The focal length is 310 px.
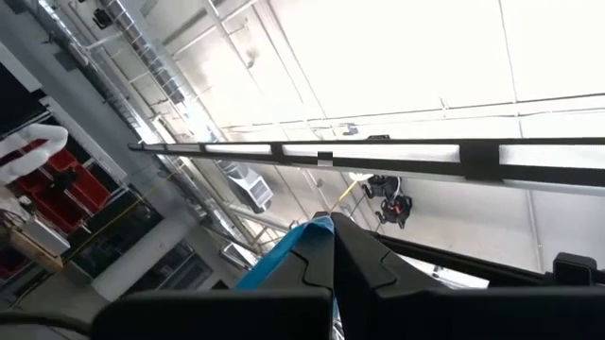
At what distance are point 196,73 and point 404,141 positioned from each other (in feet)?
9.538

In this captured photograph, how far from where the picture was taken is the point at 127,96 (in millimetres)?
4212

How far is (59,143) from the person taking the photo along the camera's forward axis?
1962mm

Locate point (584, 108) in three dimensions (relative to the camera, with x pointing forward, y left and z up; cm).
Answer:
(153.7, -142.2, 32.8)

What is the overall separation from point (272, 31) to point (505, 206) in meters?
2.243

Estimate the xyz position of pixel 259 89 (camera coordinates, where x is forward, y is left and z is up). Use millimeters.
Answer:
(2908, 428, 794)

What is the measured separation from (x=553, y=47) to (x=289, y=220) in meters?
3.467

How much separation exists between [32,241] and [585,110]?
335.9 cm

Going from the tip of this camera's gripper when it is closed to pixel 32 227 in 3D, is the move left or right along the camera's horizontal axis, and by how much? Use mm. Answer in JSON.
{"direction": "left", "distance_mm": 1826}

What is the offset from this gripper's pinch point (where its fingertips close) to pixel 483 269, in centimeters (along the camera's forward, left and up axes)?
(46.5, -32.9, -16.5)

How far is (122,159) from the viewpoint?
14.138ft

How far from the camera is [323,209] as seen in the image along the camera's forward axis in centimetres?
368.2

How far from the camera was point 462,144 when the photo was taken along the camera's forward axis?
1111 millimetres

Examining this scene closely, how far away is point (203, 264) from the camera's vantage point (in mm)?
4942

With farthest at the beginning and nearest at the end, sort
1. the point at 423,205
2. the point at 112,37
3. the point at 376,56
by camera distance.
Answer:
the point at 112,37
the point at 423,205
the point at 376,56

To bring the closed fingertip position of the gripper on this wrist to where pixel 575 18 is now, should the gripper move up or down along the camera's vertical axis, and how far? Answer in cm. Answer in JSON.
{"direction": "up", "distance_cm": 70.0}

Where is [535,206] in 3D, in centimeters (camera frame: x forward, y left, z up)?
(211.0, -160.9, -23.5)

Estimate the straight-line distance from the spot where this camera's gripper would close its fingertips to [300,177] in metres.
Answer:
3.449

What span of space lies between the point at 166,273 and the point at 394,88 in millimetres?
4237

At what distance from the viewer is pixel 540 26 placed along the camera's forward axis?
1.431 meters

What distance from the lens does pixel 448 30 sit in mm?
1685

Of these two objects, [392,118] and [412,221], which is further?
[412,221]

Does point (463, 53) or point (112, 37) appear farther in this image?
point (112, 37)

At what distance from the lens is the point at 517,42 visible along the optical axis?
1.525 meters

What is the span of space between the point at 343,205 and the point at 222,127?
6.248ft

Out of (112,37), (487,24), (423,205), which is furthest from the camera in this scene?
(112,37)
